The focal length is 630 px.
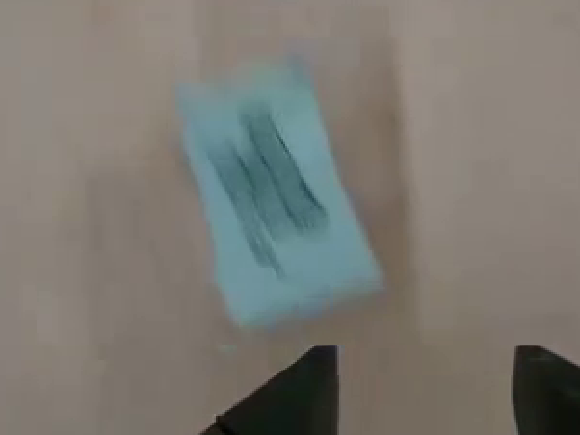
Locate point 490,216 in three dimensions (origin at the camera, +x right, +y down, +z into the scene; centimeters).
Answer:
(4.6, 0.0, 14.0)

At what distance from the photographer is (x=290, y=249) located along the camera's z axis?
13.8cm

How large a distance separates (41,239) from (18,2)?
5.5 centimetres

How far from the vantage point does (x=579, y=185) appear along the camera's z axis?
0.138m

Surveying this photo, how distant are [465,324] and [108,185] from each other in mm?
87

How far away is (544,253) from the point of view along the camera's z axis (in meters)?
0.138

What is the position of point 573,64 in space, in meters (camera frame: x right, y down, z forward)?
(0.066, -0.036, 0.141)

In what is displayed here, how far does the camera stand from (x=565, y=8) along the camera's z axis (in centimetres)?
14.3

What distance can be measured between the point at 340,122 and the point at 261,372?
2.36 inches

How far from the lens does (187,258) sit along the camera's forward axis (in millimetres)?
146

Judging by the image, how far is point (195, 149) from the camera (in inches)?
5.71

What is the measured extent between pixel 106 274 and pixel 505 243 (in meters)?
0.091

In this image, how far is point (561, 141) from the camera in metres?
0.140

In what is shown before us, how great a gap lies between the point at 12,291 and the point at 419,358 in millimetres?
94

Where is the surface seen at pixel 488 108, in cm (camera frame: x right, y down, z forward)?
(4.6, -2.5, 14.2)

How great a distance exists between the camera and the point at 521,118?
0.141 m

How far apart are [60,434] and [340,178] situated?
8.6 cm

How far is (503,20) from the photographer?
14.4cm
